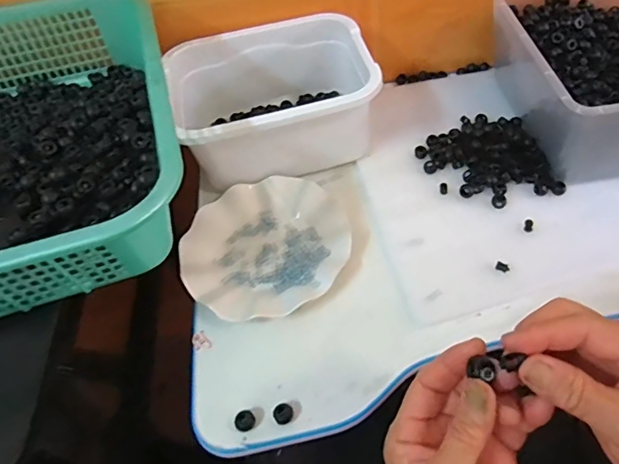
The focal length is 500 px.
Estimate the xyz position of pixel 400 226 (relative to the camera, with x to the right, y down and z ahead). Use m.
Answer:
(0.108, -0.007, 0.573)

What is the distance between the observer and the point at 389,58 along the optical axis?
701mm

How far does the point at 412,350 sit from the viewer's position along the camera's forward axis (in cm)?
49.6

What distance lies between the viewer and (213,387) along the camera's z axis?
50.0 centimetres

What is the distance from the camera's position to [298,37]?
65.4 centimetres

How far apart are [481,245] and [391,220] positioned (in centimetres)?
10.8

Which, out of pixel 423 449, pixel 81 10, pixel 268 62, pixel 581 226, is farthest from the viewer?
pixel 268 62

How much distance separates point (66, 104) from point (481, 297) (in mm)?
509

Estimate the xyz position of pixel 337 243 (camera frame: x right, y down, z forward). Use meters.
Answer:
(0.035, 0.012, 0.563)

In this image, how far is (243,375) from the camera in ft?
1.656

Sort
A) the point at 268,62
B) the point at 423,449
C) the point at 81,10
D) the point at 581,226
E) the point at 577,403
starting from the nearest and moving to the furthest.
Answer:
the point at 577,403 → the point at 423,449 → the point at 581,226 → the point at 81,10 → the point at 268,62

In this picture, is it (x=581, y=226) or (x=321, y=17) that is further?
(x=321, y=17)

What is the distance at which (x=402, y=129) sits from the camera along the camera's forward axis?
66.6cm

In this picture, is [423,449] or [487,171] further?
[487,171]

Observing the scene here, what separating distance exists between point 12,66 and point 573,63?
2.293ft

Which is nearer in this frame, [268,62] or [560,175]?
[560,175]

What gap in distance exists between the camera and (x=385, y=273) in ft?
1.776

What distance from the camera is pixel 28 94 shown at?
626mm

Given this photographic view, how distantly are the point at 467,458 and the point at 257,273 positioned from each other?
1.100 feet

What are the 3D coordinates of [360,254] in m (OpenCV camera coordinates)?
(0.060, 0.024, 0.559)

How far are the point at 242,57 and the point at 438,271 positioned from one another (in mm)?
390

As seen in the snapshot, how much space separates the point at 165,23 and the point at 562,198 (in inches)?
22.27

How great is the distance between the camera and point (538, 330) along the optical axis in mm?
272
